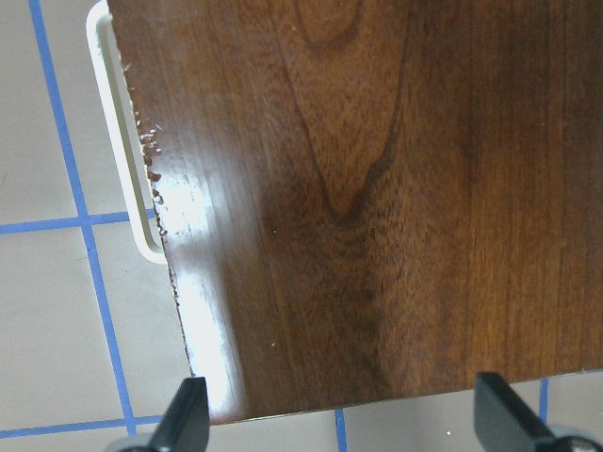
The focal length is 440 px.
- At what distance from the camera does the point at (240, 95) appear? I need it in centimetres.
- 22.1 centimetres
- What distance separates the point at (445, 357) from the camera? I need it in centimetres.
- 26.0 centimetres
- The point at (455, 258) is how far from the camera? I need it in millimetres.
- 245 millimetres
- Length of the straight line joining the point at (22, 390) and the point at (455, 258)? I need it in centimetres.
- 50.1 centimetres
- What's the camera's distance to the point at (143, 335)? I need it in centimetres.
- 48.0 centimetres
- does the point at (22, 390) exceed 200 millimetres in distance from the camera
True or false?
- True
